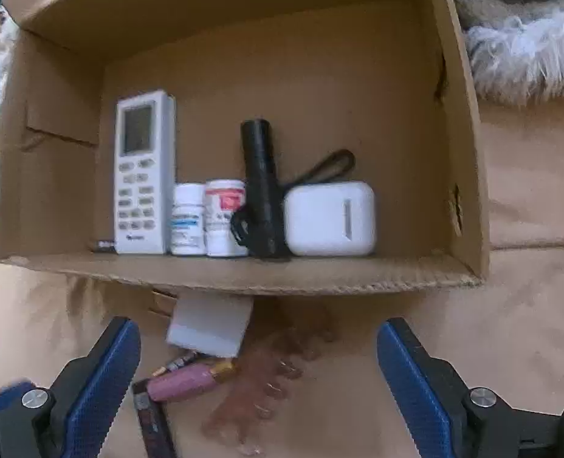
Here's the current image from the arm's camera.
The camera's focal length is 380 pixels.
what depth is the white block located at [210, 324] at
About 20.4cm.
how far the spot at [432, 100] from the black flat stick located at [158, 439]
Best guess: 26.9cm.
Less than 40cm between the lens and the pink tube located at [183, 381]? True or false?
true
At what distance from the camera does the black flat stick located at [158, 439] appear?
I'd say 19.8cm.
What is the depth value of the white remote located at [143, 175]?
25.3cm, roughly.
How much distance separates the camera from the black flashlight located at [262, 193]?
Somewhere near 22.5cm.
